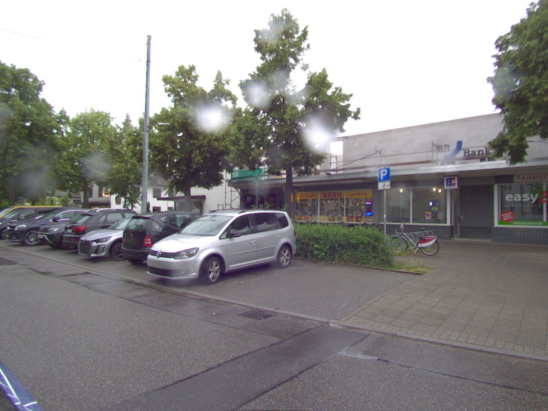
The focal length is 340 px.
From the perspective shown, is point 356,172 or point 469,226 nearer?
point 469,226

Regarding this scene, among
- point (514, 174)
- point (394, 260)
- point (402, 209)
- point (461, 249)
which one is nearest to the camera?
point (394, 260)

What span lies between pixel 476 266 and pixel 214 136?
16.0 metres

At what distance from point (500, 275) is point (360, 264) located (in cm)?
340

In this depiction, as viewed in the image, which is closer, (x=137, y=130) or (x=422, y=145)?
(x=422, y=145)

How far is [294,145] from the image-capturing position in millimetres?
16449

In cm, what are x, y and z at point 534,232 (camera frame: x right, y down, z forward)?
(1219, 121, 1602)

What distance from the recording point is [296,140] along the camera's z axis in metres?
16.0

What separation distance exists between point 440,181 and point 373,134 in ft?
15.6

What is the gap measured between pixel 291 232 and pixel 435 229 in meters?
12.3

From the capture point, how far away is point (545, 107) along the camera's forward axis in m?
9.89

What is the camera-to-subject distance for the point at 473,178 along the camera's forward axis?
58.0 feet

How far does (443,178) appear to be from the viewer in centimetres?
1865

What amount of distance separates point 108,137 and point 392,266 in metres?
27.6

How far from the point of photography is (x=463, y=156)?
17.2 meters

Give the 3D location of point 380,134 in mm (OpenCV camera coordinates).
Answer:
(6415, -4195, 20650)

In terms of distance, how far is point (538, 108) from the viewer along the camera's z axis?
9.98 m

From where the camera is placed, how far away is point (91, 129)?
3282 cm

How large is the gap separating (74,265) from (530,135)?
14.3 m

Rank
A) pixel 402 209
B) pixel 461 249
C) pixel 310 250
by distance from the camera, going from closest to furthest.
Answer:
pixel 310 250 < pixel 461 249 < pixel 402 209

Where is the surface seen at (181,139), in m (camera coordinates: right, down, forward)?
(-6.44, -4.51, 23.86)

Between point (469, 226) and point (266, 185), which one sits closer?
point (469, 226)

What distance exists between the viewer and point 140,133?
22793 millimetres
